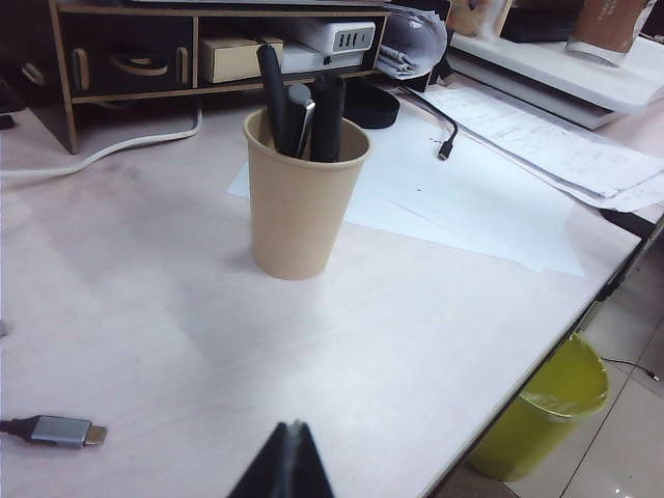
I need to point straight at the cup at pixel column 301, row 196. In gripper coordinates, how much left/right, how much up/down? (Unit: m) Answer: 0.015 m to the left; 0.022 m down
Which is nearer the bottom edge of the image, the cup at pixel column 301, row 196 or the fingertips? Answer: the fingertips
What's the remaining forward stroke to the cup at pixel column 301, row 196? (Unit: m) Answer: about 0.181 m
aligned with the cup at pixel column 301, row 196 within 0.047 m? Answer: yep
